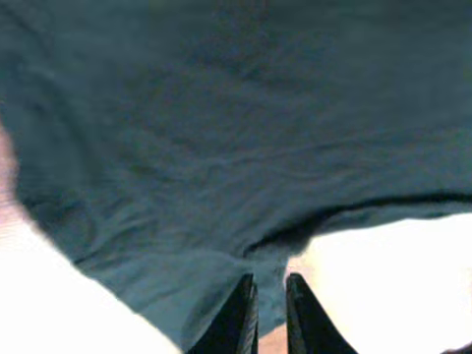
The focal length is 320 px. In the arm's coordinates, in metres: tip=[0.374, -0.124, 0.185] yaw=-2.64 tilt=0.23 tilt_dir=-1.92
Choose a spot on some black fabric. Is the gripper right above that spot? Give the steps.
Black fabric: at (231, 128)
Going straight down, the gripper lands at: (235, 149)
Offset right in the picture ≈ -0.002 m
Offset up in the picture ≈ 0.018 m
Picture right, in the arm's axes = (cos(yaw), sin(yaw)) = (cos(-2.64), sin(-2.64)) = (-0.877, -0.481)
Picture up, in the arm's axes = (-sin(yaw), cos(yaw)) = (0.481, -0.877)
Move = offset right × picture right + offset up × picture up = -0.002 × (-0.877, -0.481) + 0.018 × (0.481, -0.877) = (0.010, -0.015) m
New position = tip + move = (0.374, -0.124) + (0.010, -0.015) = (0.384, -0.139) m
Distance to move = √(0.010² + (-0.015)²) = 0.018 m
Lined up (within 0.02 m)? 0.018 < 0.02, so yes
